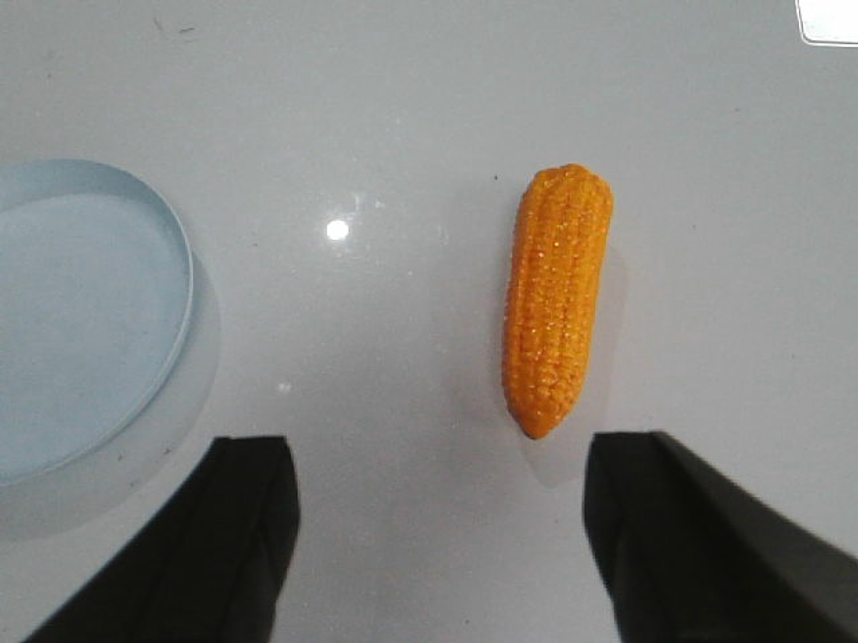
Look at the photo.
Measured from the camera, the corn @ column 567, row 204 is 316 mm away.
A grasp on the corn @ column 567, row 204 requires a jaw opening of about 40 mm.
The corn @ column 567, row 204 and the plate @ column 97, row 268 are 257 mm apart.
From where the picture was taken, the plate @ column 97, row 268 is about 369 mm away.
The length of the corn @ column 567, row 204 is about 133 mm.
